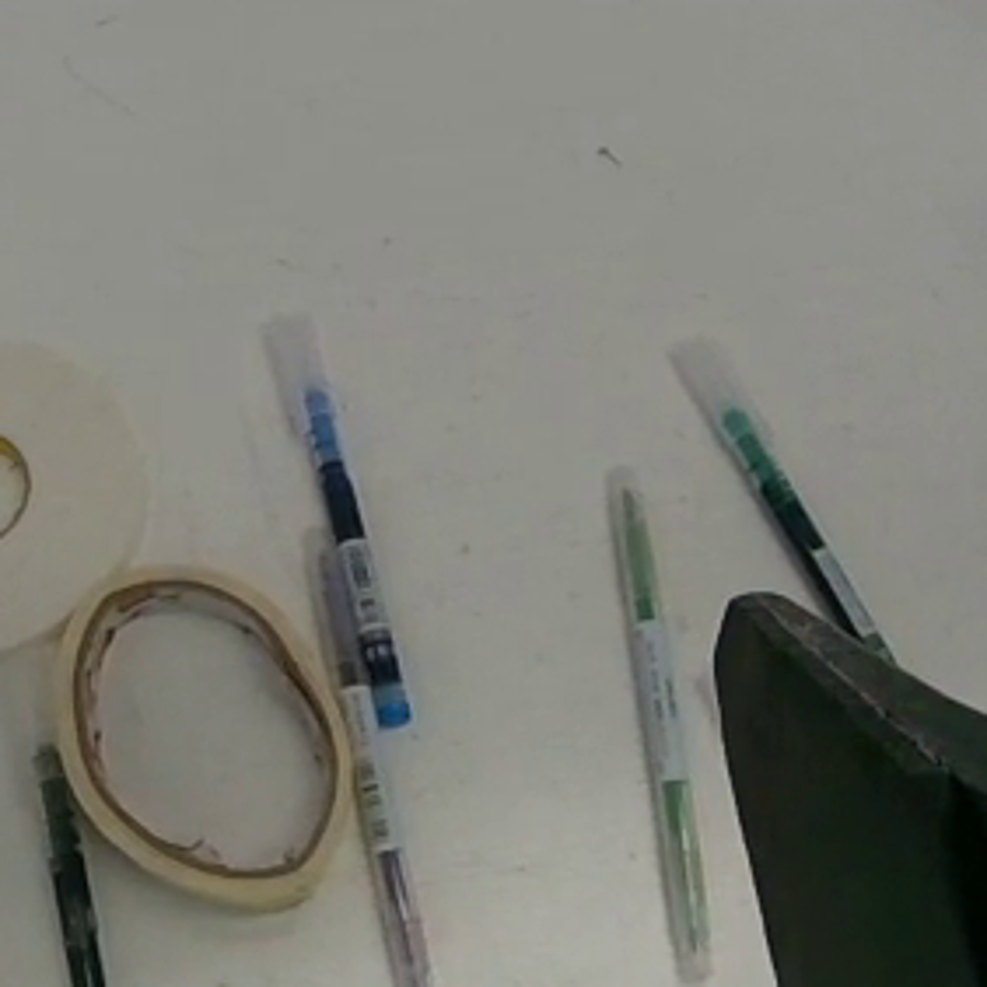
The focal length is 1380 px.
Question: Any idea how wide the masking tape at (138, 593) is (centimetres)?
Answer: 8.0 centimetres

Question: Now find how far the blue pen at (292, 344) is from the green pen at (635, 540). Give it in centimetres.
Answer: 13.0 centimetres

